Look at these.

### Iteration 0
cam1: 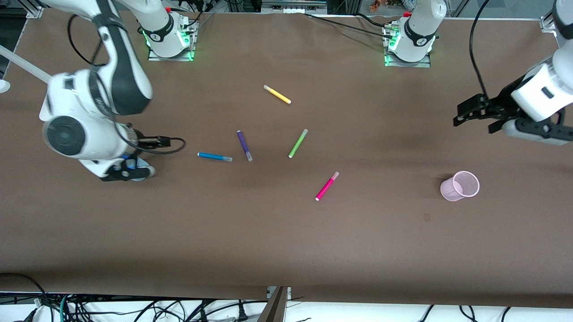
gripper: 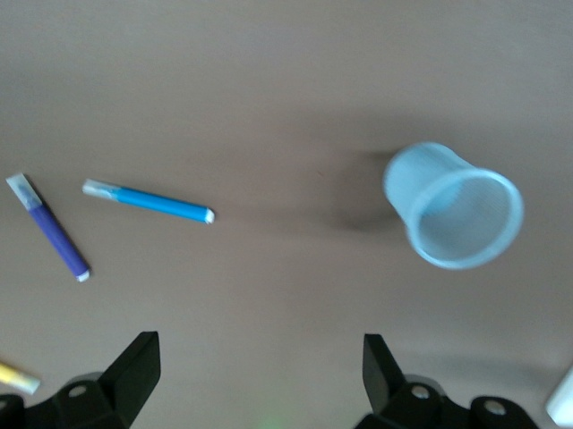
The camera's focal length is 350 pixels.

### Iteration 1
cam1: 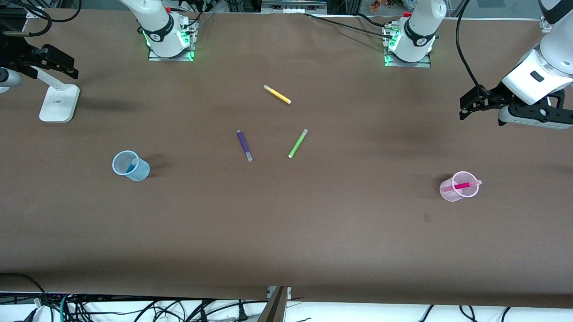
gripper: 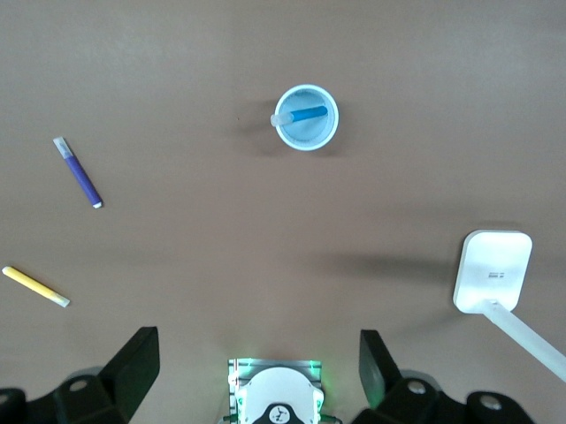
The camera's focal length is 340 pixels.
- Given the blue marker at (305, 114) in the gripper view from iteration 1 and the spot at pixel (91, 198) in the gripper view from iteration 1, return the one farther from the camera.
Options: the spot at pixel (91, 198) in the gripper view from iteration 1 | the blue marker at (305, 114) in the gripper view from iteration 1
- the spot at pixel (91, 198) in the gripper view from iteration 1
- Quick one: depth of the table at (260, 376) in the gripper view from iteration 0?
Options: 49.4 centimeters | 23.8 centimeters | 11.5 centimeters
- 49.4 centimeters
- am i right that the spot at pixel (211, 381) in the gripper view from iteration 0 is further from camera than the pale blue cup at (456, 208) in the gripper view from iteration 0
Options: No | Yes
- Yes
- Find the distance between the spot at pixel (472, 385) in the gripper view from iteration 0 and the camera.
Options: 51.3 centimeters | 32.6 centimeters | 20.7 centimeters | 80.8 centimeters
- 51.3 centimeters
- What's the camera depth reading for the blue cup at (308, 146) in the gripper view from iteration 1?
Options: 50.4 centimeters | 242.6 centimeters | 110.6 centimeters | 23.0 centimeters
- 50.4 centimeters
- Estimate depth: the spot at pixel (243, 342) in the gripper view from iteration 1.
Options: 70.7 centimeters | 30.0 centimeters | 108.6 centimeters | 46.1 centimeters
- 70.7 centimeters
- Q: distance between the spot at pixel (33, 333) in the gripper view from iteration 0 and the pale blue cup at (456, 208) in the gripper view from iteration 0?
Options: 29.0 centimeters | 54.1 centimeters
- 54.1 centimeters
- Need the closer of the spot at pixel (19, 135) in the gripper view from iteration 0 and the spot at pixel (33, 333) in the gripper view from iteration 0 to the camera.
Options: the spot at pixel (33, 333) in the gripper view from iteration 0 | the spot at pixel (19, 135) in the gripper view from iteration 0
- the spot at pixel (19, 135) in the gripper view from iteration 0
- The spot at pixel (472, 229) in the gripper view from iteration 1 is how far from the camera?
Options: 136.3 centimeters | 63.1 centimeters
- 63.1 centimeters
